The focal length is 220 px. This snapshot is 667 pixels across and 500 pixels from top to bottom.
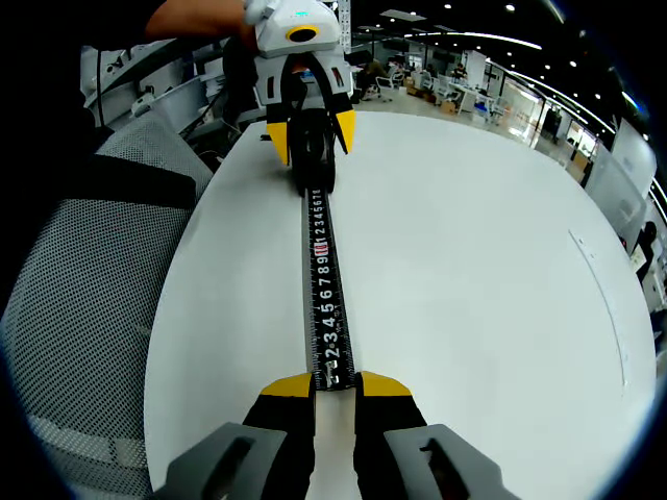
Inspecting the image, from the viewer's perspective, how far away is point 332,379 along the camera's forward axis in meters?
0.112

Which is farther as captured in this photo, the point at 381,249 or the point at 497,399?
the point at 381,249

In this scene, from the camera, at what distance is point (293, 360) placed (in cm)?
13.5

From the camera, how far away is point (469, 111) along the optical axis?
283.4 centimetres

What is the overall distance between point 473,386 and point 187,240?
299 mm

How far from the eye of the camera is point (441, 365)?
0.422ft

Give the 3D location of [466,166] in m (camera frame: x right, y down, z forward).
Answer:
(0.214, -0.162, 0.290)

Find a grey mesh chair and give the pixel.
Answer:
(95, 282)

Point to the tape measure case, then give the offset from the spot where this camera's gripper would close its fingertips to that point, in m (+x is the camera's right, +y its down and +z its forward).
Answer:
[311, 160], offset (-0.029, -0.168, 0.081)

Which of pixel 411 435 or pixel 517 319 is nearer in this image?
pixel 411 435

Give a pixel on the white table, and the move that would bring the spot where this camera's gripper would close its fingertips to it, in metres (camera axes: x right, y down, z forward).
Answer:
[469, 261], offset (0.120, -0.065, 0.053)

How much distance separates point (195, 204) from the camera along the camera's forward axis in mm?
259

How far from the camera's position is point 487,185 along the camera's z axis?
10.18 inches

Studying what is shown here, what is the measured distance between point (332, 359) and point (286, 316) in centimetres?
5.1

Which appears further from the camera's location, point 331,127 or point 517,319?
point 331,127

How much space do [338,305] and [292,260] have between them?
0.203 feet

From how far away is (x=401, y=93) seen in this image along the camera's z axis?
11.135 feet

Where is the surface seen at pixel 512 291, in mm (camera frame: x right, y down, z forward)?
(167, 25, 159)

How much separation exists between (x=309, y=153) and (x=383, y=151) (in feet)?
0.495

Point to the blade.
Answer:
(324,293)

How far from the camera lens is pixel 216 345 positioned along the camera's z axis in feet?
0.455

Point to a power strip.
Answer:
(603, 302)
